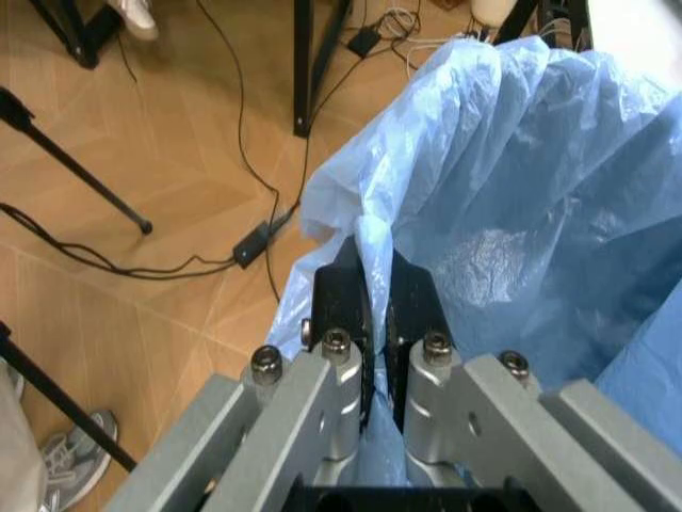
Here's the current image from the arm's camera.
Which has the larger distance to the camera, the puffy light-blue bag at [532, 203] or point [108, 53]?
point [108, 53]
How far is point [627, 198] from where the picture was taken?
about 16.7 centimetres
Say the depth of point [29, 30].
about 138.7 centimetres
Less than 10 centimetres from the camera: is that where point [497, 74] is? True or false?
false
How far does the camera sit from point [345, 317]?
about 9.8 centimetres
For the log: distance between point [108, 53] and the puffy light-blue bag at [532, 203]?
about 168.9 centimetres
